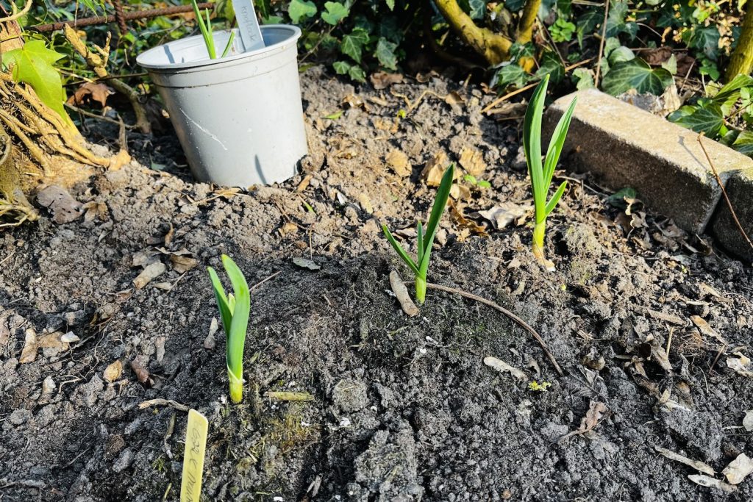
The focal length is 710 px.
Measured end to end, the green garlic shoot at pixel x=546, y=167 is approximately 5.4 in.
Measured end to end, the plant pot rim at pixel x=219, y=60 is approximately 5.4 in.
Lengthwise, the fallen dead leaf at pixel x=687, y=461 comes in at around 1.6 in.
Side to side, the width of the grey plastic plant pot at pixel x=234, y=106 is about 6.1 in.
